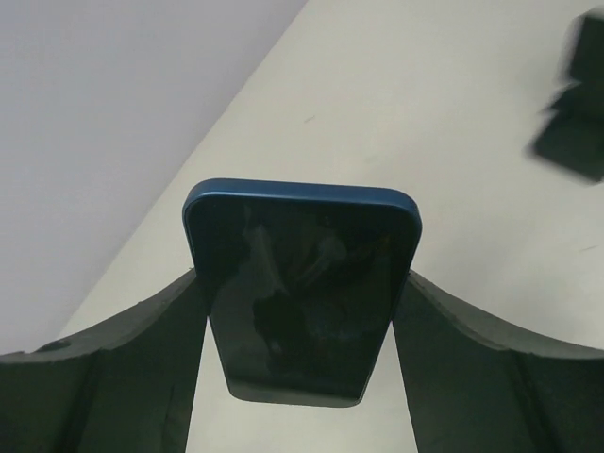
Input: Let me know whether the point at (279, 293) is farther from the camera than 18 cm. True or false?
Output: False
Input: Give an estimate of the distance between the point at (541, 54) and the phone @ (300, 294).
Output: ~40.8 cm
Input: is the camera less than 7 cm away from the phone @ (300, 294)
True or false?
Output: False
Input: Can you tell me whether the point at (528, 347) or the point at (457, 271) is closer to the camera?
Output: The point at (528, 347)
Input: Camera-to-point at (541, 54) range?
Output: ~37.8 cm
